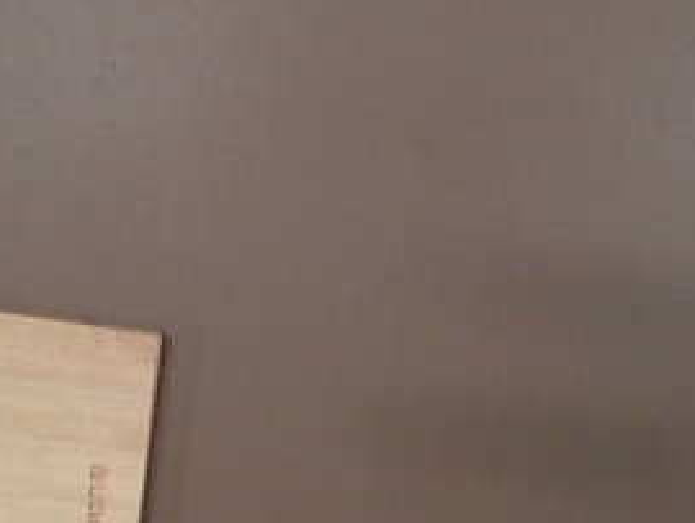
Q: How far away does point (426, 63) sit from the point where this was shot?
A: Approx. 58.0 centimeters.
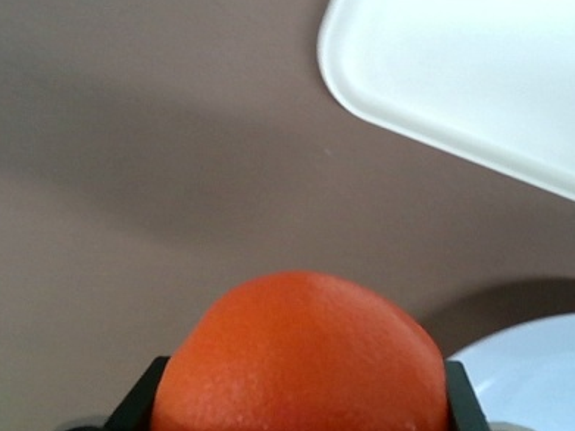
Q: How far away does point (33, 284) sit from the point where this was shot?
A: Approx. 34.7 centimeters.
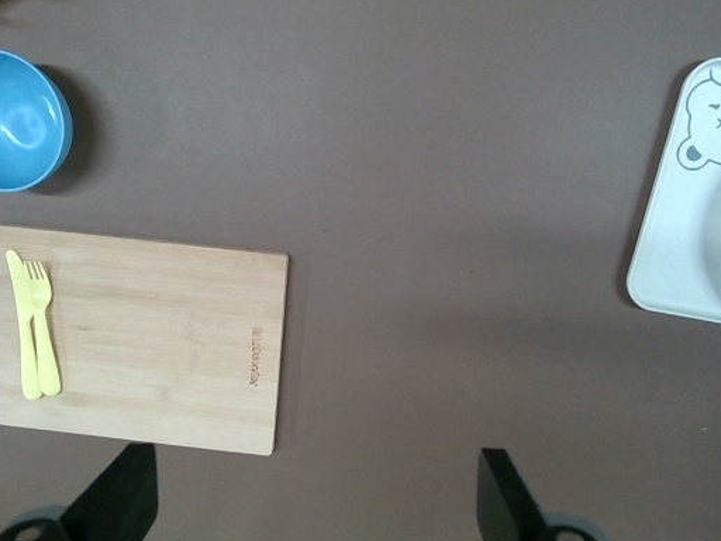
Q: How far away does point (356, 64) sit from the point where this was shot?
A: Approx. 56.1 centimeters.
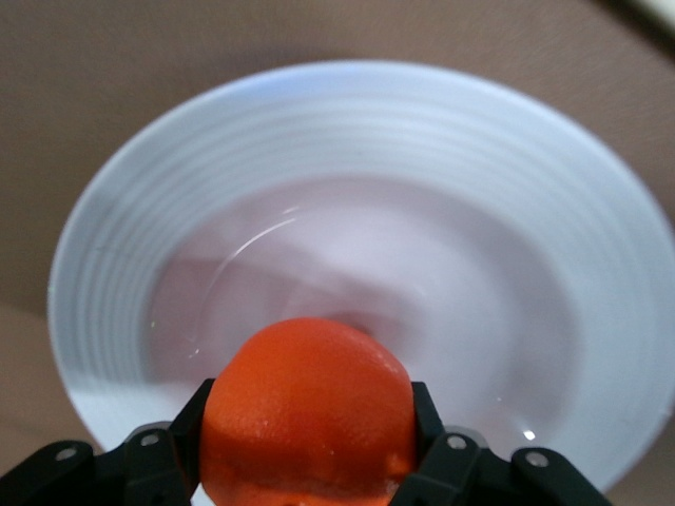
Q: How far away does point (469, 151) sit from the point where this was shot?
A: Approx. 12.2 centimeters.
